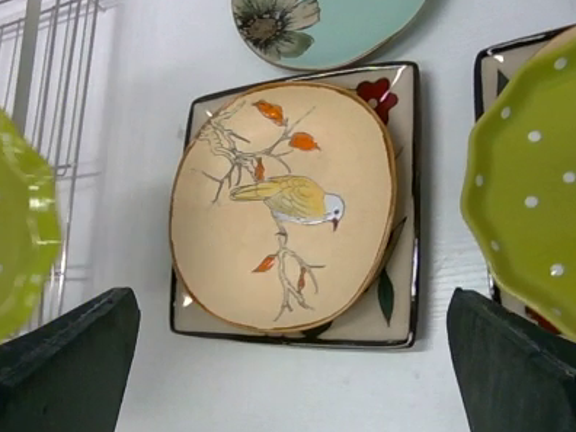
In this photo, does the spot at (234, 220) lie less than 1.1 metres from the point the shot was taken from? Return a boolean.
True
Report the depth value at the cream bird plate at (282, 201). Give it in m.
0.448 metres.
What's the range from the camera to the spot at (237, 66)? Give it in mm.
525 millimetres.
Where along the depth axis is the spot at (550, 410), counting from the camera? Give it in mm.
88 millimetres.
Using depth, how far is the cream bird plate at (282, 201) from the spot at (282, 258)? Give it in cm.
4.5 centimetres.
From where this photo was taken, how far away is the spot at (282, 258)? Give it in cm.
43.7 centimetres.
